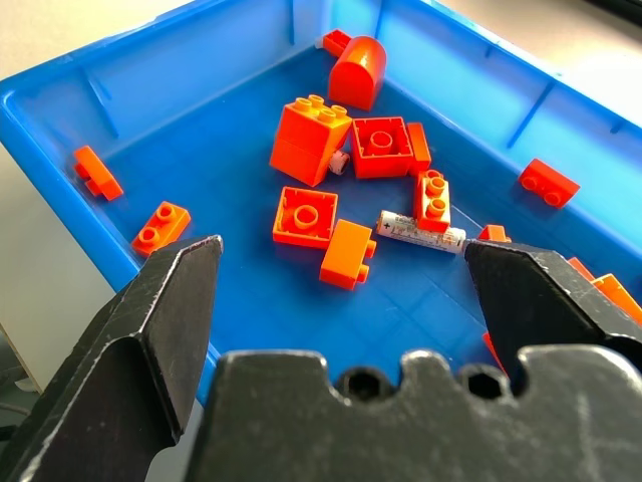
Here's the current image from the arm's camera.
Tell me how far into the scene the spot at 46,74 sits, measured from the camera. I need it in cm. It's about 18.4 cm away.
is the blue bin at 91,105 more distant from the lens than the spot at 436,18 No
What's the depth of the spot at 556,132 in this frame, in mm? That's 223 mm.
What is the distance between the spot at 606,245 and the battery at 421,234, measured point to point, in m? approx 0.114 m
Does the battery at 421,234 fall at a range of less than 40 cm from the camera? Yes
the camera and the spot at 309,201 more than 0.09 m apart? Yes
